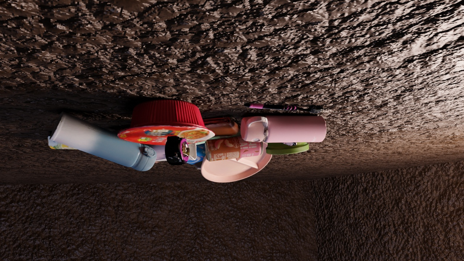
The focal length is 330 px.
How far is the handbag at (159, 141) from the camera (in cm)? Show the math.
Edge pixels: (118, 133), (196, 156)
Physical size parallel to the image plane ≈ 21.4 cm
Apparent size = √((196 − 118)² + (156 − 133)²) = 81 px
Depth = focal length × physical size ÷ apparent size = 330 × 21.4 ÷ 81 = 87.2 cm
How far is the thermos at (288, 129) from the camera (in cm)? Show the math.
Edge pixels: (240, 129), (326, 129)
Physical size parallel to the image plane ≈ 20.2 cm
Apparent size = 326 − 240 = 86 px
Depth = focal length × physical size ÷ apparent size = 330 × 20.2 ÷ 86 = 77.5 cm
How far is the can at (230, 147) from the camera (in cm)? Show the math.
Edge pixels: (205, 150), (262, 144)
Physical size parallel to the image plane ≈ 15.1 cm
Apparent size = √((262 − 205)² + (150 − 144)²) = 57 px
Depth = focal length × physical size ÷ apparent size = 330 × 15.1 ÷ 57 = 87.4 cm
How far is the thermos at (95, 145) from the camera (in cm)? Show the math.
Edge pixels: (55, 129), (156, 157)
Physical size parallel to the image plane ≈ 23.1 cm
Apparent size = √((156 − 55)² + (157 − 129)²) = 105 px
Depth = focal length × physical size ÷ apparent size = 330 × 23.1 ÷ 105 = 72.6 cm
